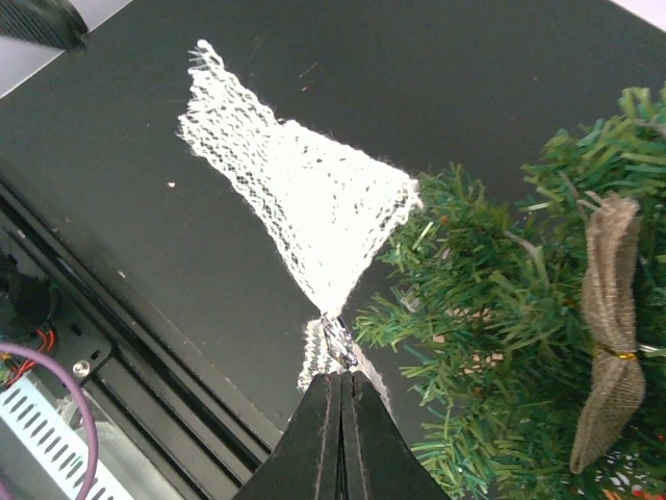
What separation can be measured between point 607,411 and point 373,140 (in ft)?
1.295

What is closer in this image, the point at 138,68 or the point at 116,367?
the point at 116,367

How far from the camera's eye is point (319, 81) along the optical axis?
0.514 meters

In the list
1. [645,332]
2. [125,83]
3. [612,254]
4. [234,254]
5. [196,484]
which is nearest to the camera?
[612,254]

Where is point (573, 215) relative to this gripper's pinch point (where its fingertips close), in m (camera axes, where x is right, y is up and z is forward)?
(0.090, 0.047, 0.058)

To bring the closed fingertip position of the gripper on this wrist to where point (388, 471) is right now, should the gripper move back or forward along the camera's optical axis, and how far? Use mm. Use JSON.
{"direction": "back", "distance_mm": 41}

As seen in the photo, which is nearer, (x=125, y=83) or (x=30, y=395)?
(x=30, y=395)

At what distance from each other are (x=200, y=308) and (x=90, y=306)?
0.117 m

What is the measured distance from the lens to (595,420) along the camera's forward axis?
14.8cm

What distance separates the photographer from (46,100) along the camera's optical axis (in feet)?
1.666

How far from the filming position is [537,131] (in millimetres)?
493

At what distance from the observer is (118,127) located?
496 mm

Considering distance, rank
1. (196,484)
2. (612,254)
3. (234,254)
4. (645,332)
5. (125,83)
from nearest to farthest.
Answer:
1. (612,254)
2. (645,332)
3. (196,484)
4. (234,254)
5. (125,83)

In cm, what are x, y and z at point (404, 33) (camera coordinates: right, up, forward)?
(10.0, 28.8, 53.7)

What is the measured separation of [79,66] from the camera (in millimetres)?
523

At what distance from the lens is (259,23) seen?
0.542 m

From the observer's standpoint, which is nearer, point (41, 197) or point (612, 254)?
point (612, 254)

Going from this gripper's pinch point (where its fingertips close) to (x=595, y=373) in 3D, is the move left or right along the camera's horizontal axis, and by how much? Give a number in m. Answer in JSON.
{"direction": "right", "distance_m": 0.097}

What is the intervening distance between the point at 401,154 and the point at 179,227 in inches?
10.62

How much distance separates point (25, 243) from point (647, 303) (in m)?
0.546

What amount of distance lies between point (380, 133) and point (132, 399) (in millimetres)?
398

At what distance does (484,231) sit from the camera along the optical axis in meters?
0.197

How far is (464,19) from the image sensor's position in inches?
21.43

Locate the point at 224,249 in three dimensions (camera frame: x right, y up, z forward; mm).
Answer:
(-115, 2, 449)

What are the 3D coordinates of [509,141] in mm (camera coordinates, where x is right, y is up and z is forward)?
(218, 133, 489)

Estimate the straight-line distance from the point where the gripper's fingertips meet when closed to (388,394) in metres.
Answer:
0.331

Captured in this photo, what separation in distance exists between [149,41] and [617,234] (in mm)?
595
